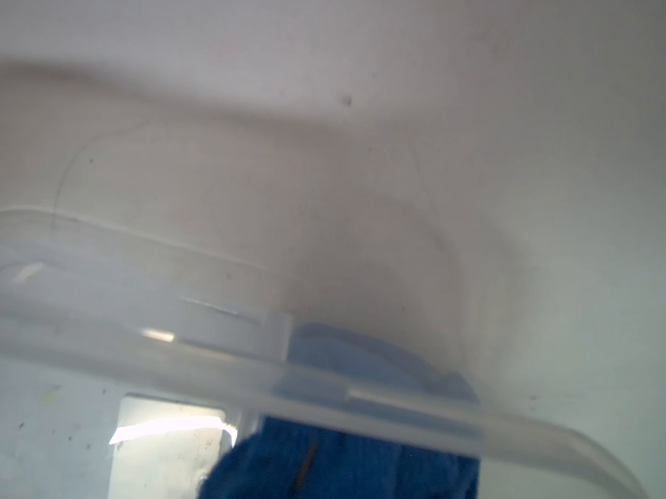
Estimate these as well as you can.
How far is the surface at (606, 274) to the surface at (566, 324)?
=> 2.1 cm
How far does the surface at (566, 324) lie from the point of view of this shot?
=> 10.3 cm
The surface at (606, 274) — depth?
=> 10.3 cm
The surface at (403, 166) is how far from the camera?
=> 8.7 cm
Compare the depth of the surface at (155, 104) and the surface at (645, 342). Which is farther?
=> The surface at (645, 342)
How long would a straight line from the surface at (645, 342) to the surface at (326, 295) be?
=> 11.8 cm
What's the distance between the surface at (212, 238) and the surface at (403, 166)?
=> 6.1 cm
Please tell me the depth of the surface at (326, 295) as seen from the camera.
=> 9.0 cm
